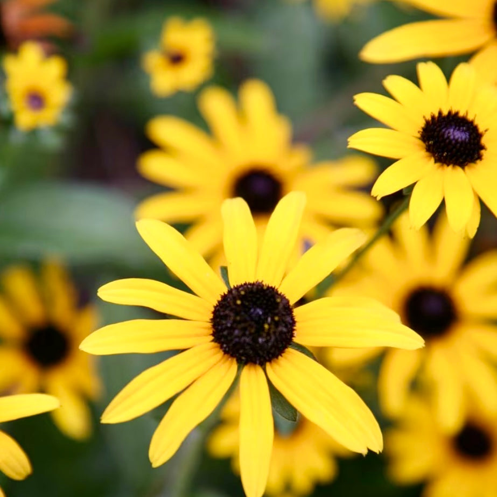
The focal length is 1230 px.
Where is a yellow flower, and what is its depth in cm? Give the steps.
Position in the image: (248, 170)
Edge pixels: (142, 155), (377, 202)
Size in the image = sqrt((377 - 142)^2 + (202 - 155)^2) = 240 px
True size ≈ 6.7 cm
Distance = focal length * true size / size in the image = 1230 * 6.7 / 240 = 34.3 cm
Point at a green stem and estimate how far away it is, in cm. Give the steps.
Position in the image: (363, 249)
Edge pixels: (316, 297), (410, 195)
Size in the image = sqrt((410 - 316)^2 + (297 - 195)^2) = 139 px
True size ≈ 2.8 cm
Distance = focal length * true size / size in the image = 1230 * 2.8 / 139 = 24.8 cm
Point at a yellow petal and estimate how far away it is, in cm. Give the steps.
Position in the image: (427, 40)
Edge pixels: (359, 53), (490, 29)
Size in the image = sqrt((490 - 359)^2 + (53 - 29)^2) = 133 px
True size ≈ 3.1 cm
Distance = focal length * true size / size in the image = 1230 * 3.1 / 133 = 28.7 cm
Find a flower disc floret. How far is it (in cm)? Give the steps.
Position in the image: (253, 323)
Edge pixels: (214, 307), (292, 338)
Size in the image = sqrt((292 - 214)^2 + (338 - 307)^2) = 84 px
True size ≈ 1.6 cm
Distance = focal length * true size / size in the image = 1230 * 1.6 / 84 = 23.4 cm
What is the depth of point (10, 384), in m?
0.34
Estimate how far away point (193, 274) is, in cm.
23.7
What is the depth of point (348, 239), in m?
0.24
